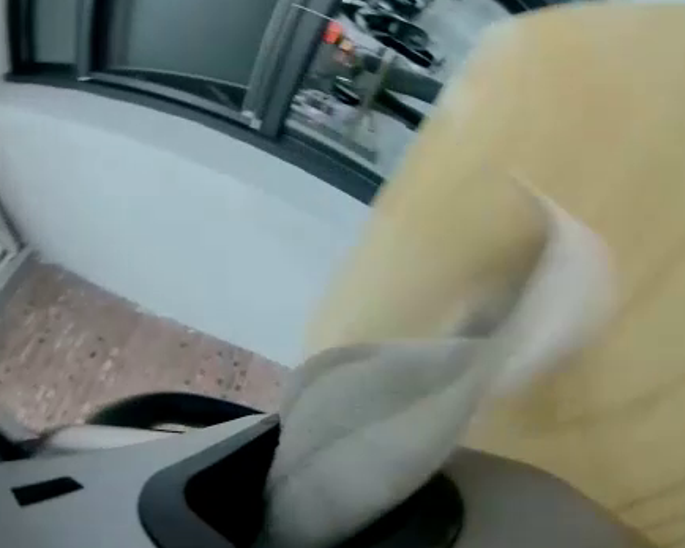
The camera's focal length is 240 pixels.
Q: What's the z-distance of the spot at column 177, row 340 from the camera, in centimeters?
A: 117.2 centimeters
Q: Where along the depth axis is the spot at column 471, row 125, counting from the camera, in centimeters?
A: 19.8 centimeters
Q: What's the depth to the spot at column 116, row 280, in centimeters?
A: 97.2 centimeters
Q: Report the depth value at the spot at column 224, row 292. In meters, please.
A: 0.963 meters
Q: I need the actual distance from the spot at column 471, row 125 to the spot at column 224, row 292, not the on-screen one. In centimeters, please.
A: 101.8 centimeters
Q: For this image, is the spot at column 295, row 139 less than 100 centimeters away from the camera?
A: yes
